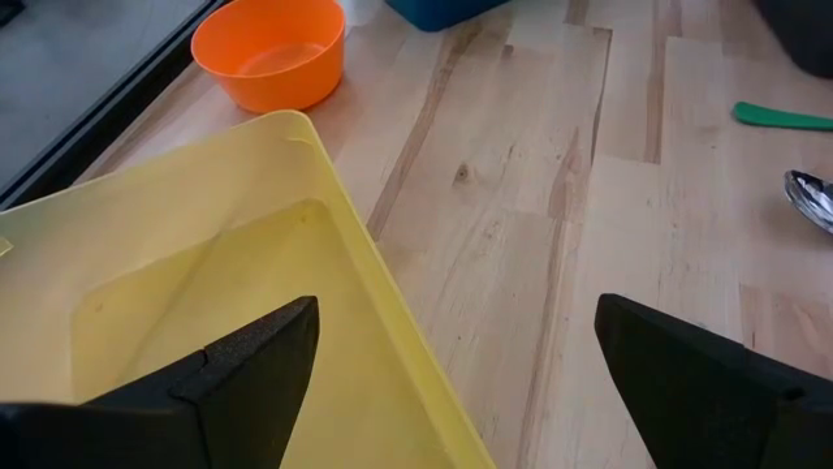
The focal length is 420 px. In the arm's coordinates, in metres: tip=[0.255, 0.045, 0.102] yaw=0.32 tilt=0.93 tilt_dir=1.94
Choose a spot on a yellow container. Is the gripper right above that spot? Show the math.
Yellow container: at (165, 252)
Spot straight below the gripper: (458, 409)
Error right in the image ≈ -0.181 m
Error up in the image ≈ 0.097 m
Image right, in the arm's axes = (cos(yaw), sin(yaw)) = (cos(0.32), sin(0.32)) = (0.949, 0.315)
Image up, in the arm's axes = (-sin(yaw), cos(yaw)) = (-0.315, 0.949)
Move = error right × image right + error up × image up = -0.181 × (0.949, 0.315) + 0.097 × (-0.315, 0.949) = (-0.202, 0.035) m
Goal = tip + move = (0.255, 0.045) + (-0.202, 0.035) = (0.053, 0.080) m
Distance to move = √((-0.202)² + 0.035²) = 0.205 m
Lined up (within 0.02 m)? 0.205 ≥ 0.02, so no
